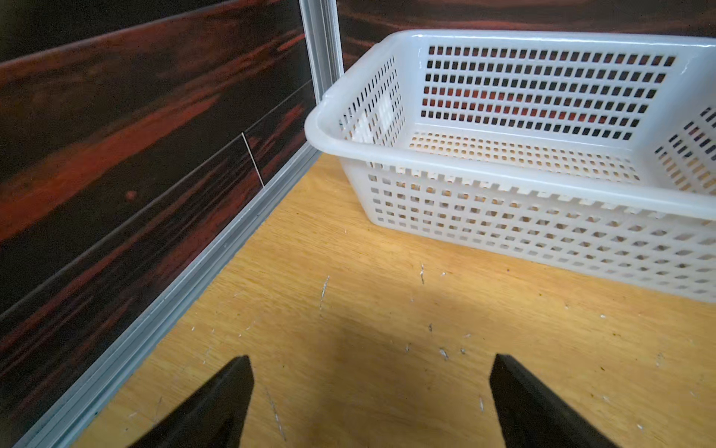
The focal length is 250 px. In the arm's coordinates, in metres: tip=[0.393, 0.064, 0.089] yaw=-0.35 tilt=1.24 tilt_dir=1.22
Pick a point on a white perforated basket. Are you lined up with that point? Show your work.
White perforated basket: pixel (533, 146)
Going straight down, the gripper lands at: (370, 416)
Gap right in the image ≈ 0.210 m
Gap up in the image ≈ 0.258 m
Image right, in the arm's axes = (cos(yaw), sin(yaw)) = (cos(-0.35), sin(-0.35)) = (0.939, -0.343)
Image up, in the arm's axes = (-sin(yaw), cos(yaw)) = (0.343, 0.939)
Move = gap right * image right + gap up * image up = 0.210 * (0.939, -0.343) + 0.258 * (0.343, 0.939) = (0.286, 0.170) m
New position = tip + move = (0.393, 0.064) + (0.286, 0.170) = (0.679, 0.234) m
Distance to move = sqrt(0.286^2 + 0.170^2) = 0.333 m
Lined up (within 0.02 m)? 0.333 >= 0.02, so no
